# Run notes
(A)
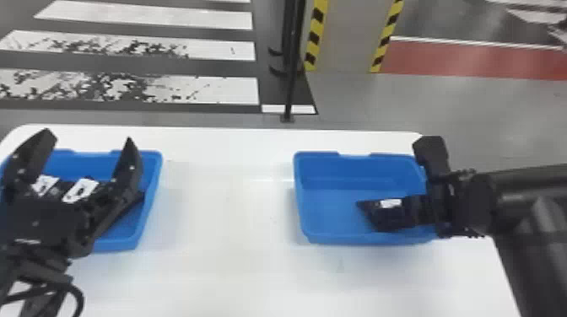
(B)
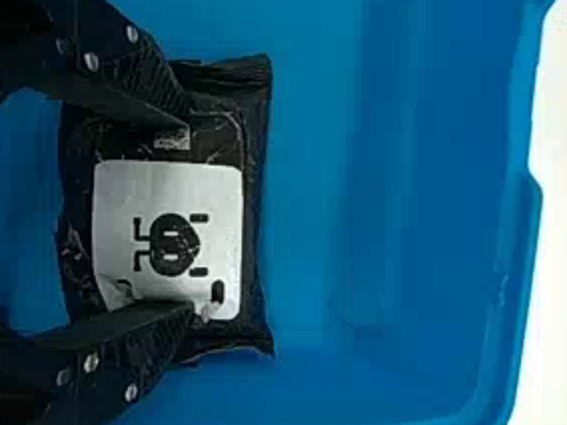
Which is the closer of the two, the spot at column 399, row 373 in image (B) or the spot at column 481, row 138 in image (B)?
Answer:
spot at column 481, row 138 in image (B)
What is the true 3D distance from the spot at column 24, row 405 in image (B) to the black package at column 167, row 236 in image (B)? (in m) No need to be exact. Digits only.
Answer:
0.07
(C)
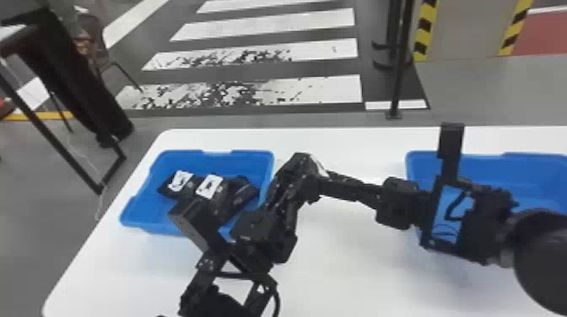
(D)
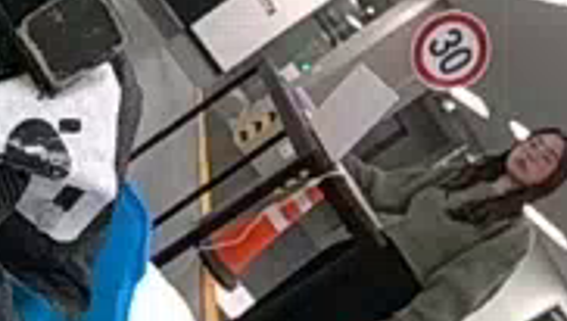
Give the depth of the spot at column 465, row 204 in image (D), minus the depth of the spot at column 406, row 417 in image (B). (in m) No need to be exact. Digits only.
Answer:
2.11
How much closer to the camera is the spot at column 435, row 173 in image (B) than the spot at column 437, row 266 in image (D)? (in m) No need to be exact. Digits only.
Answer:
2.03
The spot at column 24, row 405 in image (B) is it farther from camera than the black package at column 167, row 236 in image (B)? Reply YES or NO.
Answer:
NO.
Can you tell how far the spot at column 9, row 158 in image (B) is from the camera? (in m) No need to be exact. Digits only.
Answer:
0.18
